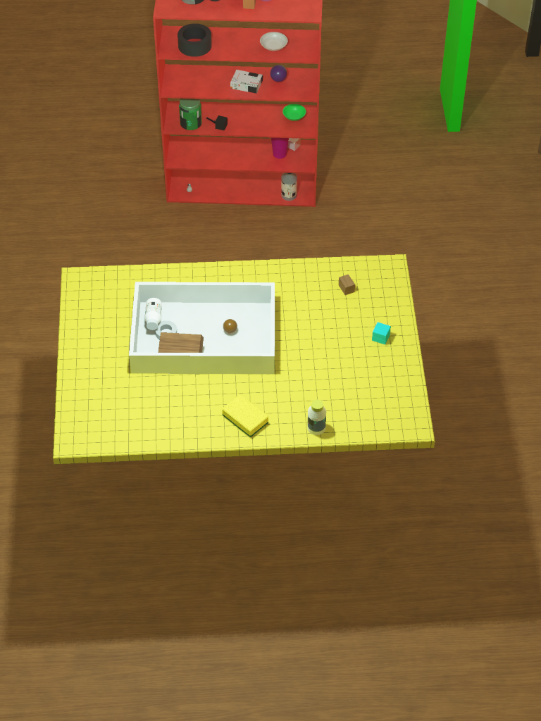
Operator: Estimate the real-world distance between the ball at (229, 326) and the bottle at (316, 417). Measure in feet.
Robot: 1.3 ft
Operator: For this image, determine the depth of the block at (346, 284). Measure in feet.
Robot: 13.6 ft
Operator: Give me the range from the camera to the cube at (381, 333). Measure in feet.
Robot: 13.2 ft
Operator: i need the depth for the bottle at (316, 417)
Measure in feet.
Robot: 12.5 ft
Operator: Range to the spot at pixel (147, 367)? Measure in feet.
Robot: 13.0 ft
